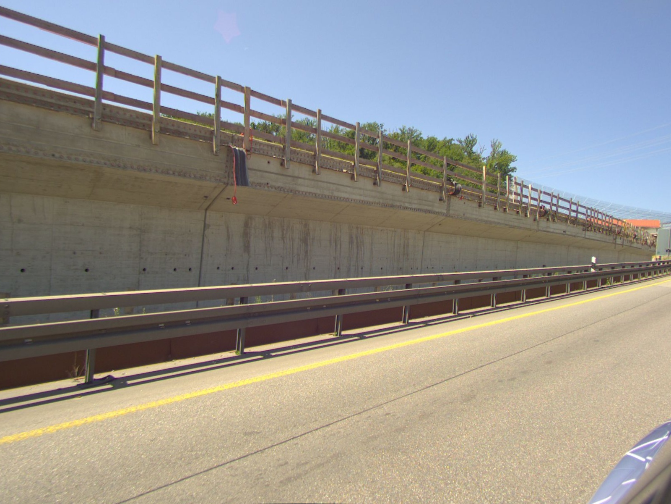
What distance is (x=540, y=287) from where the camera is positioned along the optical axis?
50.1ft

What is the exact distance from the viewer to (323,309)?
6606mm

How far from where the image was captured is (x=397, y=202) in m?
14.4

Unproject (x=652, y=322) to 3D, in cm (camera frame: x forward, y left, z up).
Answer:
(917, -655, -141)

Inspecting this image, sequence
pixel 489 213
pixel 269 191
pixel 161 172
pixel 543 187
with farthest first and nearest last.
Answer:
1. pixel 543 187
2. pixel 489 213
3. pixel 269 191
4. pixel 161 172

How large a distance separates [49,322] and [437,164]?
1334cm

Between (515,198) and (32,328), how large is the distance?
20.6m

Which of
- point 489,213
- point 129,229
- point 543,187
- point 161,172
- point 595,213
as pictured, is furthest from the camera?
point 595,213

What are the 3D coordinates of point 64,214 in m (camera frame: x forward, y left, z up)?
(8.11, 5.54, 0.74)

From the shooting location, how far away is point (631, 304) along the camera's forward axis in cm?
1210

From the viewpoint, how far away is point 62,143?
23.4ft

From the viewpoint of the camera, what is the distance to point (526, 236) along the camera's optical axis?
24.6 m

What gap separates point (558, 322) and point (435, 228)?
9.20m

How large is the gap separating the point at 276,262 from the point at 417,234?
714 centimetres

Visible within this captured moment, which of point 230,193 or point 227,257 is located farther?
point 227,257

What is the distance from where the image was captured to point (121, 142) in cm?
789

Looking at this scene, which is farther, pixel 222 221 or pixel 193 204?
pixel 222 221

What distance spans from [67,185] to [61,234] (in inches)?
40.0

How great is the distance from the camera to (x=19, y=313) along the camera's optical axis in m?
3.97

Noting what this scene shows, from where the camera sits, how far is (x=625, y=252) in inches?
1900

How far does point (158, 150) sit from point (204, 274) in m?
3.29

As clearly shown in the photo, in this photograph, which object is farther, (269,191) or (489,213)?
(489,213)

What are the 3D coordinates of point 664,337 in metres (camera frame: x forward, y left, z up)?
(7.62, -5.65, -1.41)
